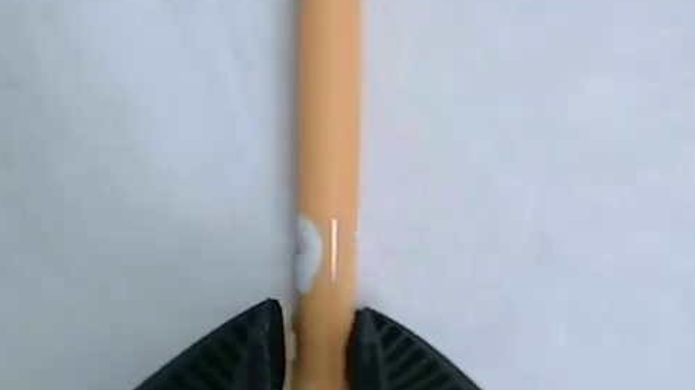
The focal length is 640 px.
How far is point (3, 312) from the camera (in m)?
0.156
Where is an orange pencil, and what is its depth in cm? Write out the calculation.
Pixel: (329, 103)
Edges: (298, 230), (357, 231)
Size in pixels = sqrt((357 - 298)**2 + (231 - 230)**2) = 59 px
True size ~ 1.3 cm
Distance = focal length * true size / size in pixels = 640 * 1.3 / 59 = 14.1 cm
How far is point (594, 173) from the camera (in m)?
0.146
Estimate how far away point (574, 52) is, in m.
0.141
